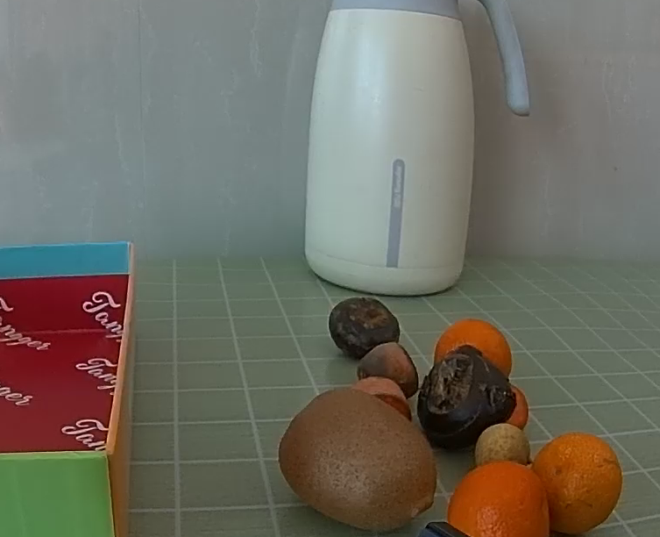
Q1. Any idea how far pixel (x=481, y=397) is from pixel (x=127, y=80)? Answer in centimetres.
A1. Roughly 40.9 cm.

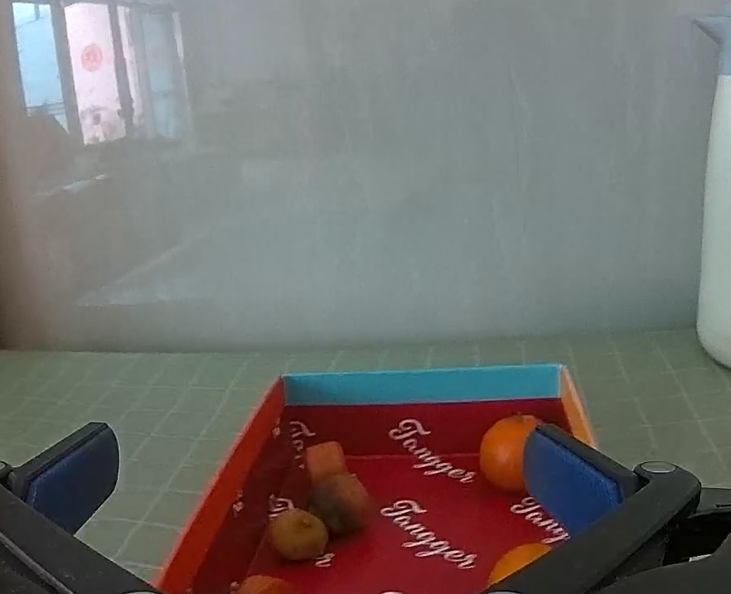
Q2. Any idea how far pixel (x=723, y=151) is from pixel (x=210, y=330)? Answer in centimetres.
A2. Roughly 48.2 cm.

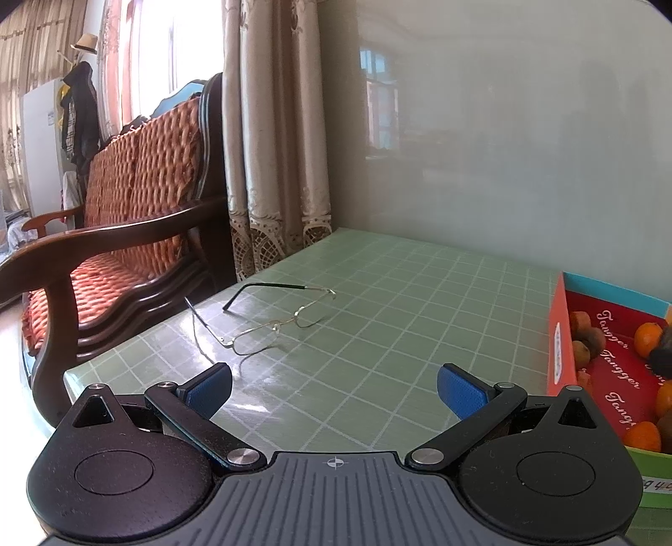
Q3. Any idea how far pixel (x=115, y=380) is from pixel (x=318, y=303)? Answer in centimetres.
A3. Roughly 24.0 cm.

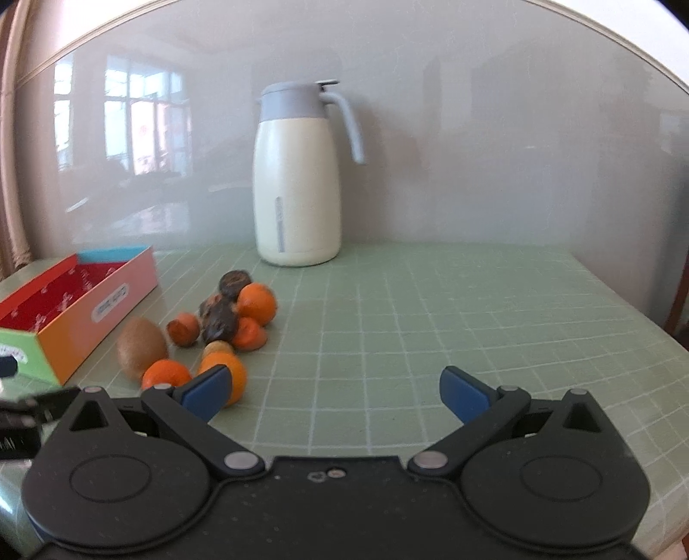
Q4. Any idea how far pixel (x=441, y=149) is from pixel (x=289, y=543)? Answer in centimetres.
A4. Roughly 57.3 cm.

